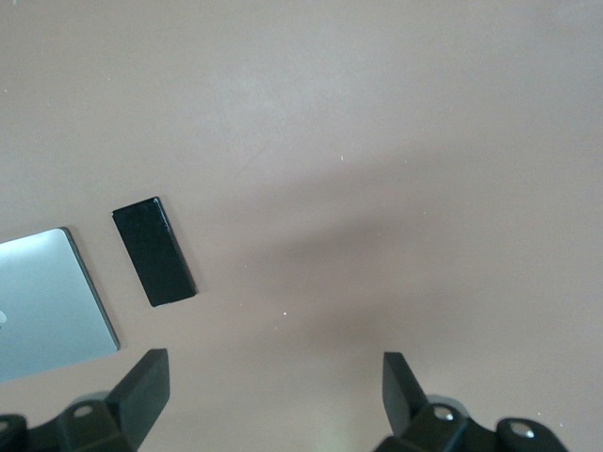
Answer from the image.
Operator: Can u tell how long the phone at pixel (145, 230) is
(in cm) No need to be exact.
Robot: 16cm
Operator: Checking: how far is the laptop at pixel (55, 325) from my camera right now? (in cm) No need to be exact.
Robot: 56cm
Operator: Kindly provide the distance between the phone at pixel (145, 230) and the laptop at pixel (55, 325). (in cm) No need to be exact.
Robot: 22cm
